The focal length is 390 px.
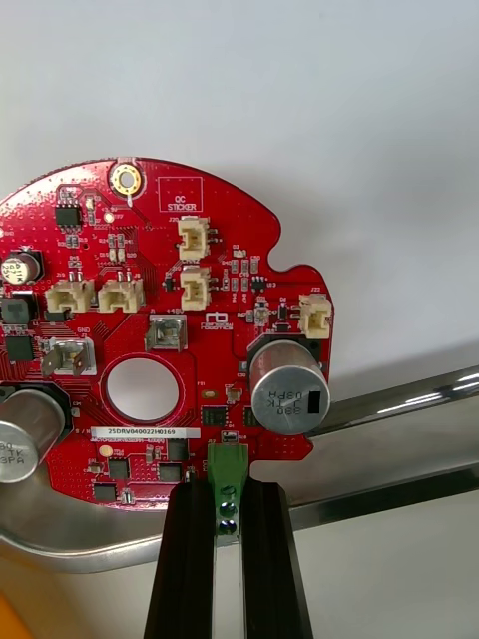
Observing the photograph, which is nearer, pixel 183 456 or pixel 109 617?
pixel 183 456

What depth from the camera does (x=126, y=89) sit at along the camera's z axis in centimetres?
10.6

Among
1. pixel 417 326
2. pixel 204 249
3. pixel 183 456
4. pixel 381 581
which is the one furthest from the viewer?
pixel 381 581

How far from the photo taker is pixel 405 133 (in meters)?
0.111

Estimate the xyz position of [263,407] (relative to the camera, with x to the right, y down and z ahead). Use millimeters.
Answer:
(8, 22, 89)

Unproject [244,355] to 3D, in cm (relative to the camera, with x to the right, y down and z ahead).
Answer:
(0.4, 1.2, 10.1)

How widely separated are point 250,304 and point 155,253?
2.6 centimetres

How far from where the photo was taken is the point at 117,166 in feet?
0.282

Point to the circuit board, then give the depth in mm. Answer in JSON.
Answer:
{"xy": [150, 339], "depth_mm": 97}

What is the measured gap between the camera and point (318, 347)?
0.100 meters

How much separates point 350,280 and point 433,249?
0.090 feet

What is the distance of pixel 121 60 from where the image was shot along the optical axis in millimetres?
104

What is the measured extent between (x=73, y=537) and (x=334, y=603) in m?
0.129

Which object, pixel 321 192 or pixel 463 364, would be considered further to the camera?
pixel 463 364

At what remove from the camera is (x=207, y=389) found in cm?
10.5

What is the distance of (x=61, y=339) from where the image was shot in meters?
0.099

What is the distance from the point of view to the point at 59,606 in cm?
18.0

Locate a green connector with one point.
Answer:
[228, 471]

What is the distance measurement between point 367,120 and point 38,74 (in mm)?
91
